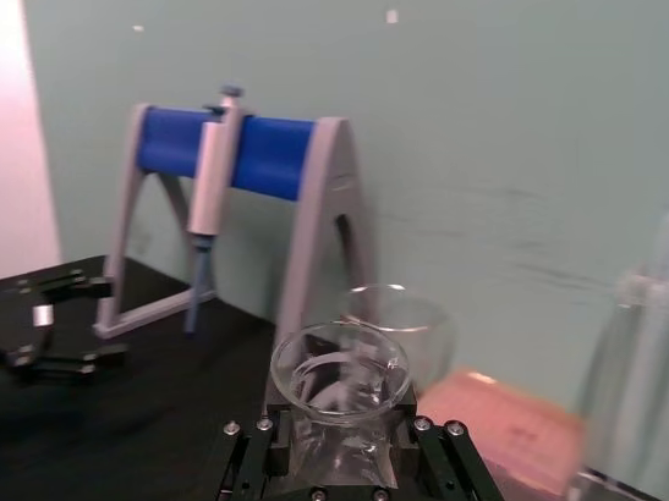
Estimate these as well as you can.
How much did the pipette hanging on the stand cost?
I can't tell from the photo.
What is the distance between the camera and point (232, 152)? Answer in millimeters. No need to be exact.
437
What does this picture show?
It shows a gripper holding a clear glass vessel in front of a pipette on a stand, with another glass container behind it.
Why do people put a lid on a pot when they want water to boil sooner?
The lid traps heat and steam, so the water heats up faster.
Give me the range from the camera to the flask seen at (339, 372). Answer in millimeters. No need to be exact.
168
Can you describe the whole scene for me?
My gripper is holding a clear glass vessel above a black surface, with another clear container just behind it. A pipette hangs on a grey and blue stand to the left, near a black device, and a pinkish-orange flat object lies to the right. A plain, pale green wall fills the background.
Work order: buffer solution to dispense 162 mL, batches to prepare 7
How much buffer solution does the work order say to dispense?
162 mL
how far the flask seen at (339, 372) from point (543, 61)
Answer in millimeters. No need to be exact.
306
